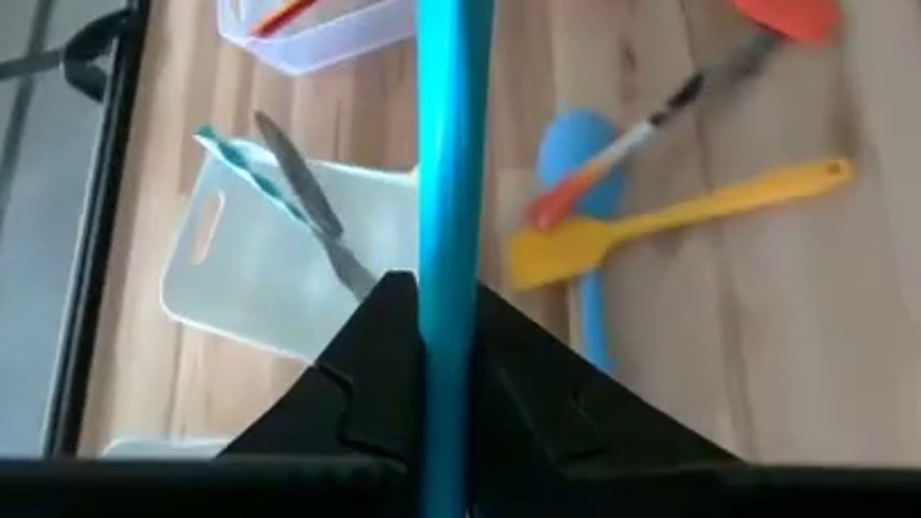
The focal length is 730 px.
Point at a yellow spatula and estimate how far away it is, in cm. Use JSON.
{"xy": [561, 253], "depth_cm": 46.7}
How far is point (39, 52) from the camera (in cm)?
231.7
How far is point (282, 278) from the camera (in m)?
0.58
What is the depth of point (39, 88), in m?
2.25
